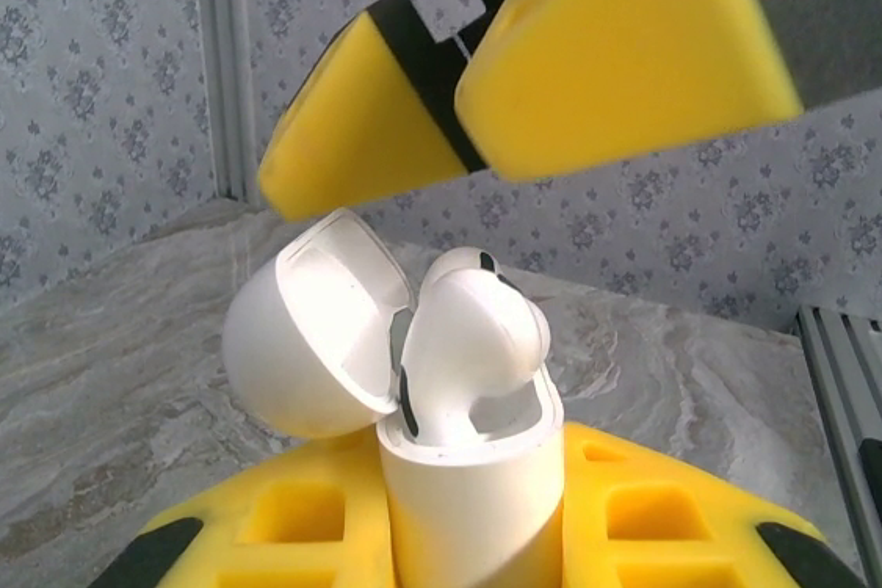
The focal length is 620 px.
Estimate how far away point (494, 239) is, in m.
0.778
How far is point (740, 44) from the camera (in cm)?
7.0
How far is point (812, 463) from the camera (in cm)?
47.4
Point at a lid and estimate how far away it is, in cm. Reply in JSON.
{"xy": [306, 344], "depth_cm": 6.0}
